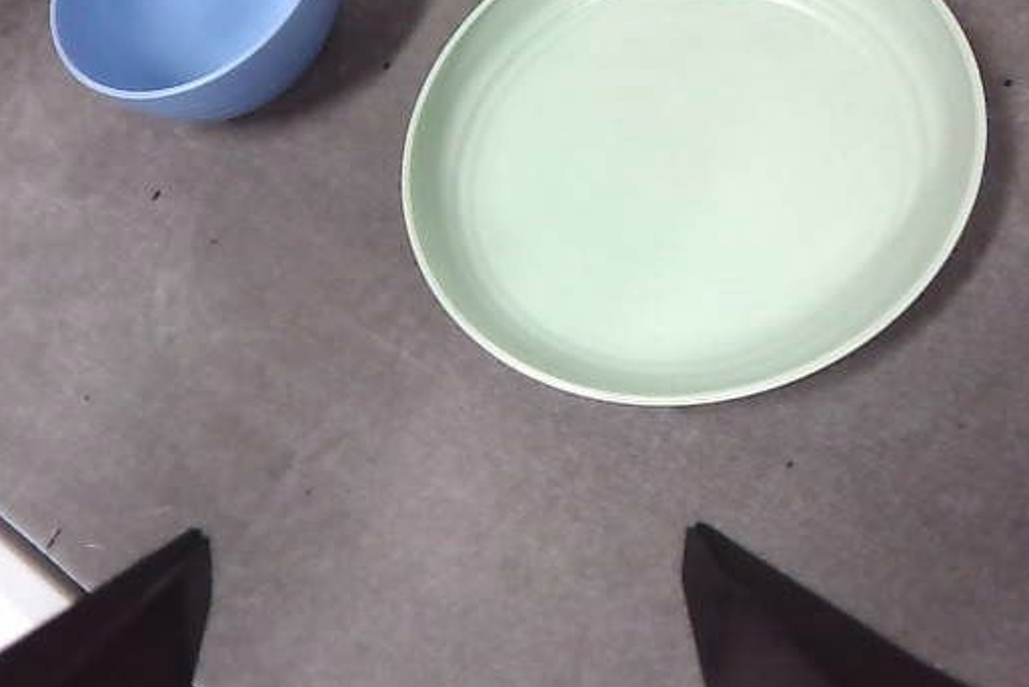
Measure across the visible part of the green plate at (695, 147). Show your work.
Real span ~ 19.7 cm
Edges: (405, 154), (981, 154)
Span in the image = 981 - 405 = 576 px
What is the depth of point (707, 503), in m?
0.30
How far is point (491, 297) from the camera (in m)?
0.34
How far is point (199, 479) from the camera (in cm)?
36.4
